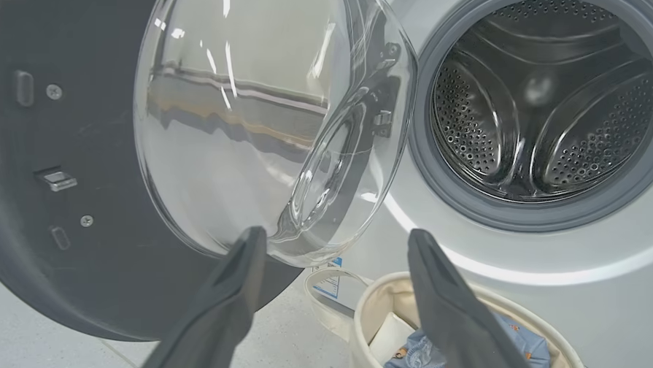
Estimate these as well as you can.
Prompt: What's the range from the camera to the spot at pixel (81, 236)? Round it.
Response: Approx. 0.21 metres.

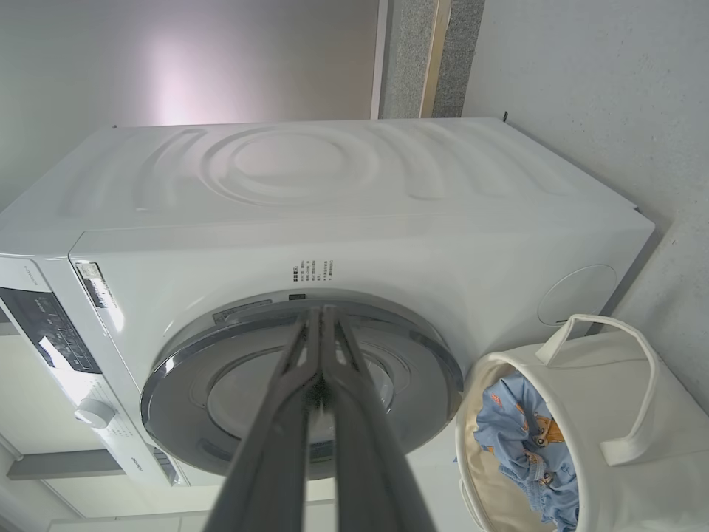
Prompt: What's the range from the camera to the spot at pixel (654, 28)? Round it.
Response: Approx. 0.48 metres.

